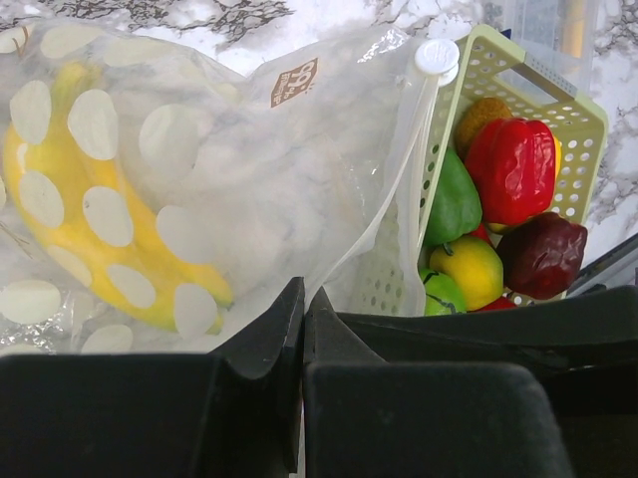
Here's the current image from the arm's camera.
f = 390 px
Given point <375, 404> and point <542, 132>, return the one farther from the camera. point <542, 132>
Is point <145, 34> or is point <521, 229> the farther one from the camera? point <521, 229>
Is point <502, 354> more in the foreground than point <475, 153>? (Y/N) Y
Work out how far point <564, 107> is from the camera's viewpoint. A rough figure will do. 37 centimeters
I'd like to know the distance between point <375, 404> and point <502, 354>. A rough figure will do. 12 centimeters
